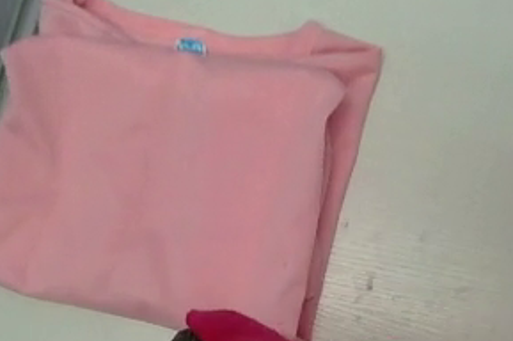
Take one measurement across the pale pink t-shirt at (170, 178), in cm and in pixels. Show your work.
Physical size ≈ 21.1 cm
Edge pixels: (145, 320), (198, 28)
Size in pixels = √((198 - 145)² + (320 - 28)²) = 297 px
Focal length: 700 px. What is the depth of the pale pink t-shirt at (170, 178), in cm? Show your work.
Distance from the camera = focal length × physical size / size in pixels = 700 × 21.1 / 297 = 49.7 cm
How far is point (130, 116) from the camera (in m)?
0.485
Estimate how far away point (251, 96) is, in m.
0.463
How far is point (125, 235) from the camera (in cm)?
48.0
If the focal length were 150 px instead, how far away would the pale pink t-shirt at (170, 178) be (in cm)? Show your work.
Distance from the camera = focal length × physical size / size in pixels = 150 × 21.1 / 297 = 10.7 cm
